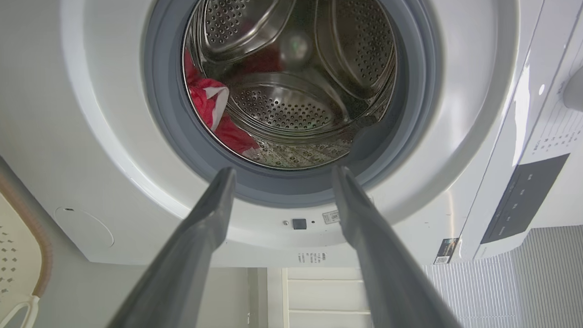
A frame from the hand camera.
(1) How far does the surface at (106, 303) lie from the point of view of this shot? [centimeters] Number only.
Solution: 56.6
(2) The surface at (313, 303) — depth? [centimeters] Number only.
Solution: 232.1
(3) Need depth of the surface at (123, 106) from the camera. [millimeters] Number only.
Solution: 316
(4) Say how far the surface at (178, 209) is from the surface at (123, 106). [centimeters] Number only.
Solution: 17.3
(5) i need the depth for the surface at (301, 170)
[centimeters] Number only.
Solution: 42.5
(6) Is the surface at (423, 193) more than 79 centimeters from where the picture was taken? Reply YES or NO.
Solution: NO.
